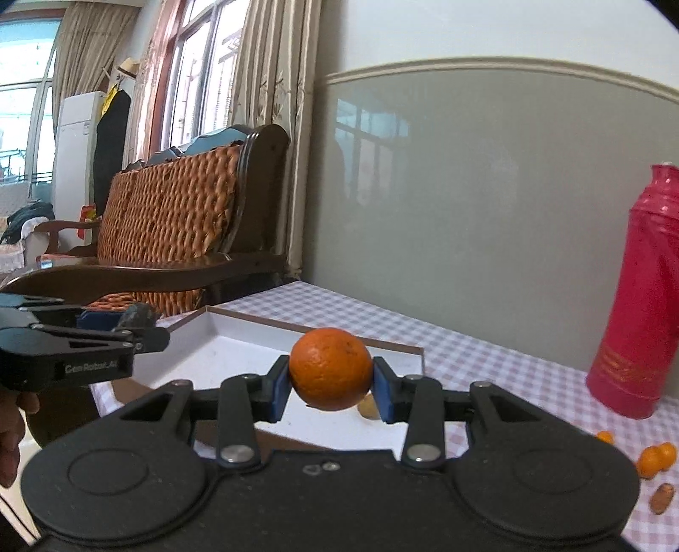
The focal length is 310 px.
### How much more remote from the camera is the spot at pixel <515, 111> than the spot at pixel <389, 440>?
(A) 268 millimetres (B) 162 millimetres
(B)

### How far away from the viewer does the spot at pixel <385, 171> sit?
(A) 661 millimetres (B) 273 millimetres (C) 425 millimetres (D) 176 millimetres
(A)

### So how far away from us is the spot at pixel <372, 157> in this picture?
(A) 2852 millimetres (B) 675 millimetres (C) 1388 millimetres (D) 5860 millimetres
(B)

### Determine whether the spot at pixel <105, 235> is located at a distance greater than 2000 millimetres from the camera.
(A) No (B) Yes
(A)

### camera to the spot at pixel <558, 458> distance pls
(A) 22 millimetres (B) 45 millimetres
(B)

### Depth of the spot at pixel <554, 106> from the viewer?
(A) 208 millimetres (B) 764 millimetres (C) 399 millimetres
(C)

